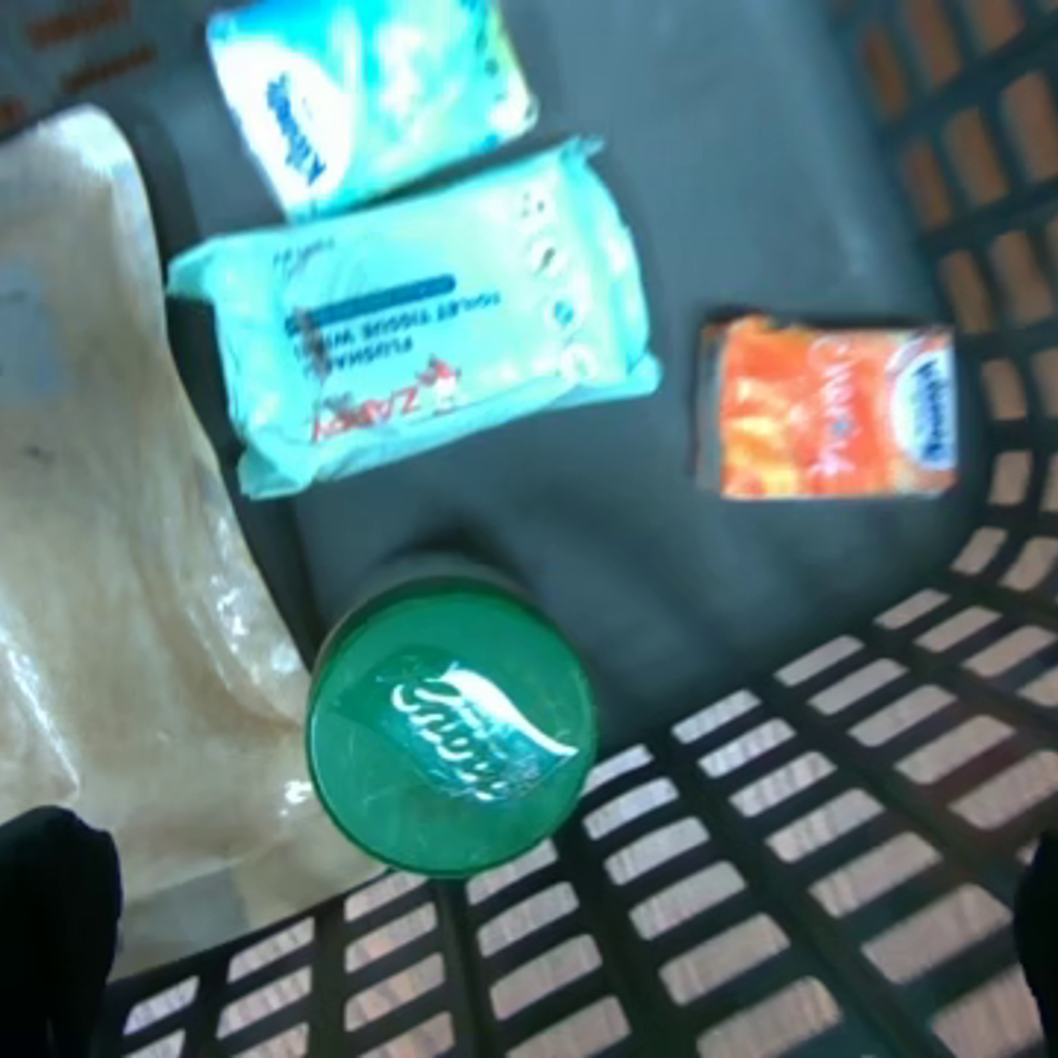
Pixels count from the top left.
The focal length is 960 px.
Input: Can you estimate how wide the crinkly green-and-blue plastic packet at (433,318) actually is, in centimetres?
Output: 6.6 centimetres.
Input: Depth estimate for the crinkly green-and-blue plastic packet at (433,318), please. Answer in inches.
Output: 10.4 inches.
